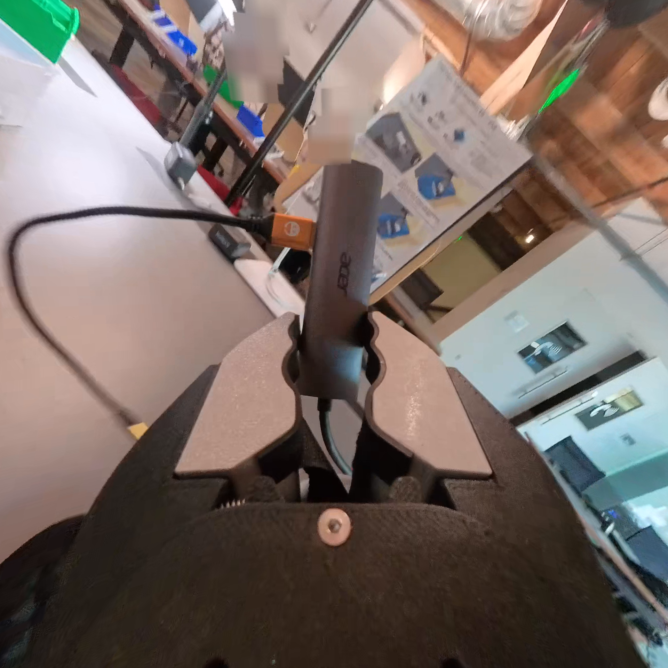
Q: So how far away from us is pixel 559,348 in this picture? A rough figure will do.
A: 415 cm
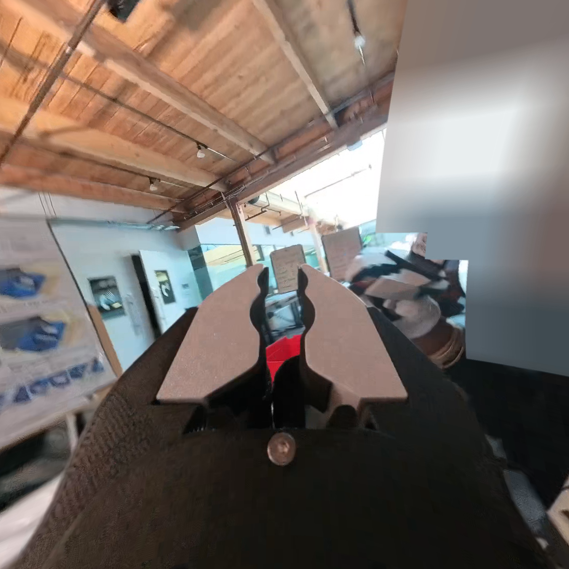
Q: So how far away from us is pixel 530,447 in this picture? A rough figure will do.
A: 29 cm
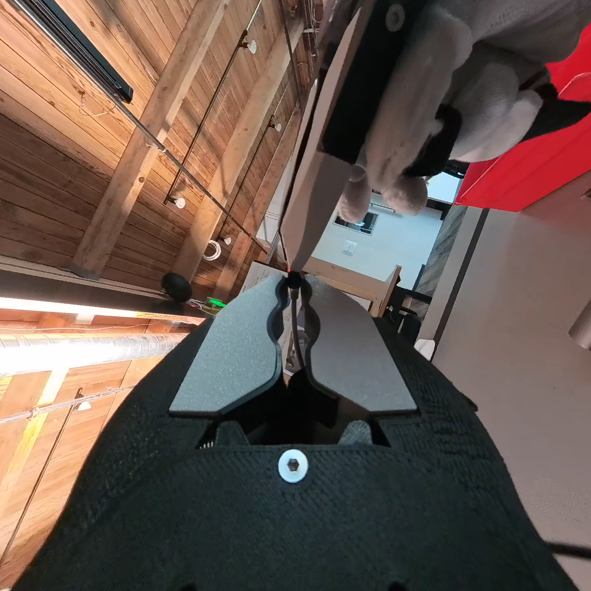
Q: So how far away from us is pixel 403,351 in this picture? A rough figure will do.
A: 8 cm
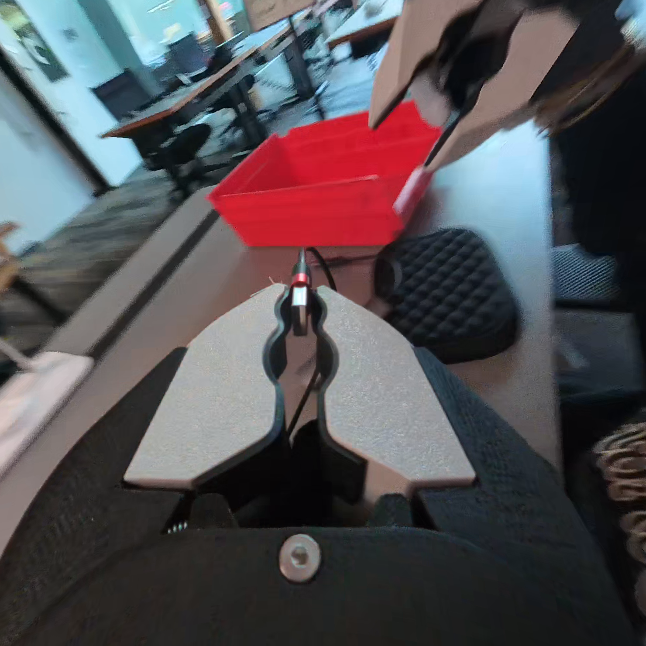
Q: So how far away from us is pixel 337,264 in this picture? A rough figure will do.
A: 47 cm
